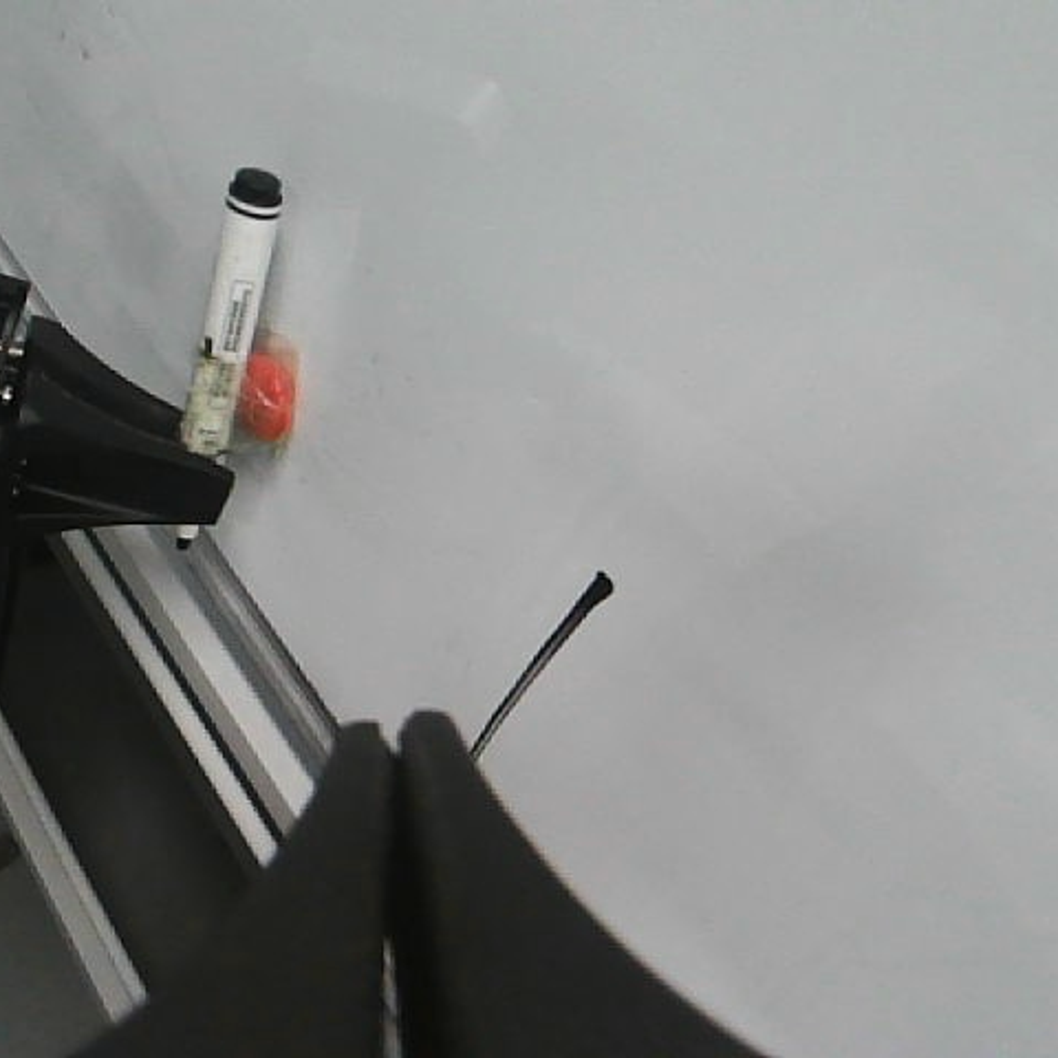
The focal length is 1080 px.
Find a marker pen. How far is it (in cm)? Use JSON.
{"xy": [256, 197], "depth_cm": 30.2}
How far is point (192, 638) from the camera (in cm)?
44.2
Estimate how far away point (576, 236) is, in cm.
23.6
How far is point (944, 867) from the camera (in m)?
0.205
